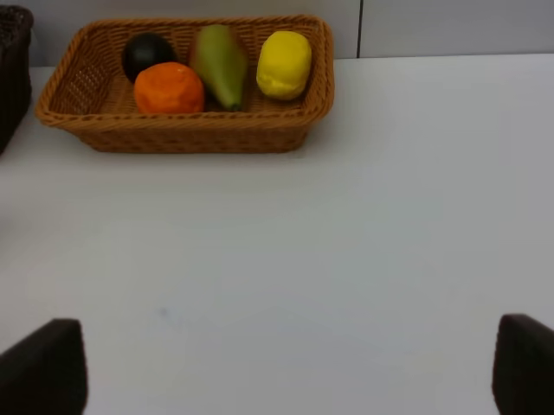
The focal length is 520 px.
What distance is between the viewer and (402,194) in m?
0.51

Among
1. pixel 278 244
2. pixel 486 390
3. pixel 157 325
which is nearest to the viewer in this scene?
pixel 486 390

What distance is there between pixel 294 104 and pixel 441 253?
0.795 ft

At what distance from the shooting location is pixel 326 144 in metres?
0.56

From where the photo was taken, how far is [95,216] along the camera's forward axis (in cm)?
50.9

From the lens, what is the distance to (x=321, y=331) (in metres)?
0.41

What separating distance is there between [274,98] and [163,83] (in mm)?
123

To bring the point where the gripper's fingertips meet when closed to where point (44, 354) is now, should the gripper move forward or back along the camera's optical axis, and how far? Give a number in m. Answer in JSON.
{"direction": "back", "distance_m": 0.019}

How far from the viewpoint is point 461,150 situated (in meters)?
0.54

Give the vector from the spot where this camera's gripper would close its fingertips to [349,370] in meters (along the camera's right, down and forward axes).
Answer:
(0.050, 0.088, 0.271)

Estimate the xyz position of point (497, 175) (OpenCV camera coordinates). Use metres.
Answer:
(0.218, -0.035, 0.518)

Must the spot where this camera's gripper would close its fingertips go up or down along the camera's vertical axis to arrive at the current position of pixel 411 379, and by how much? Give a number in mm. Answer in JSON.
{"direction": "down", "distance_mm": 92}

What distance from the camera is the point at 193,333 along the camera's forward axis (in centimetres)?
41.8

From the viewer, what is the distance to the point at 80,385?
0.382ft

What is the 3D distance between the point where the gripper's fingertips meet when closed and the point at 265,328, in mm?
305

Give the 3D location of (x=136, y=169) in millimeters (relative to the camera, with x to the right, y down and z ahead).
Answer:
(-146, -44, 551)

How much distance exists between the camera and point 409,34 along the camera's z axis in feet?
2.09

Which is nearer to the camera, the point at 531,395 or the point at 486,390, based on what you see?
the point at 531,395

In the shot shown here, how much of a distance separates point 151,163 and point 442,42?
0.38 m

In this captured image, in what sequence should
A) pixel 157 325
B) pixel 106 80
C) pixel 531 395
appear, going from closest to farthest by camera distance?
pixel 531 395 → pixel 157 325 → pixel 106 80

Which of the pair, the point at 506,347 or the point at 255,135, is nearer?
the point at 506,347

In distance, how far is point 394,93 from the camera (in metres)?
0.61

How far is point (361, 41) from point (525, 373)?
0.60 meters

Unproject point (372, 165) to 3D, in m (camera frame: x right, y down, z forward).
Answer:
(0.100, -0.047, 0.536)

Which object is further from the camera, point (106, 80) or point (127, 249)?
point (106, 80)

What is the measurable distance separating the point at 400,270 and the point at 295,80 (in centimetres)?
23.7

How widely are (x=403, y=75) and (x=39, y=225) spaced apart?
44.2cm
